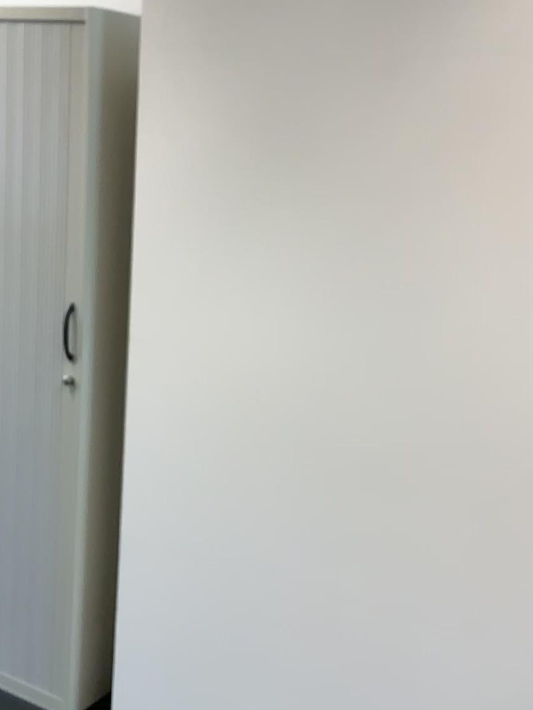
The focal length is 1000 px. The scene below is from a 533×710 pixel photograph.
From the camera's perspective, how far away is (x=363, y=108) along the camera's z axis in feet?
7.06

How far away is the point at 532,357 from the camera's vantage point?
6.80ft

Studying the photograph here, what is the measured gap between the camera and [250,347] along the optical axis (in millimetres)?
2382

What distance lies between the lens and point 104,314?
257cm

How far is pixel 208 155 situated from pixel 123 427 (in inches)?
29.1

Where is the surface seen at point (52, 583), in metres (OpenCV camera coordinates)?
(-0.59, 0.63, 2.78)

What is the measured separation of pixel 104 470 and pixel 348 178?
1033mm

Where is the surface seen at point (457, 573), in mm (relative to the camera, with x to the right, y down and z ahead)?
(420, 480, 2230)

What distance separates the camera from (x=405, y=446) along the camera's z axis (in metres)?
2.24

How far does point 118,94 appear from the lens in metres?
2.42

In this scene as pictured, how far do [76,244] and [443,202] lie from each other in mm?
966

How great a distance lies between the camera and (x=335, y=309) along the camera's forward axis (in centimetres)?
226

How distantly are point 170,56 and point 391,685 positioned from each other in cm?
156

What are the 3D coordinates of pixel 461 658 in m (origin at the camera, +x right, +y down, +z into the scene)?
(0.43, 0.67, 2.26)

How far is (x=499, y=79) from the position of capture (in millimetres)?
2009

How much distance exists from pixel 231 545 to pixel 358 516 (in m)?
0.36

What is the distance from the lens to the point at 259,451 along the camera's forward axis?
242 cm
